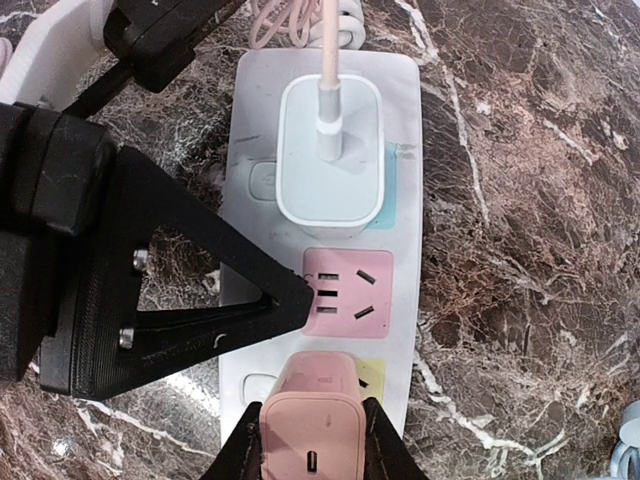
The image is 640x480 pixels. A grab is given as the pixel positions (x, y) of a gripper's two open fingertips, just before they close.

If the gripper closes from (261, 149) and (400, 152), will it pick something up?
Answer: Yes

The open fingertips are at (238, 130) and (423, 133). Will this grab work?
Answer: Yes

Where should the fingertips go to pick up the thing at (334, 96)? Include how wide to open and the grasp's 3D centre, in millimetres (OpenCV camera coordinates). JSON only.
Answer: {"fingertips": [[244, 158], [417, 160]], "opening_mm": 50, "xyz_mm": [6, -24, 96]}

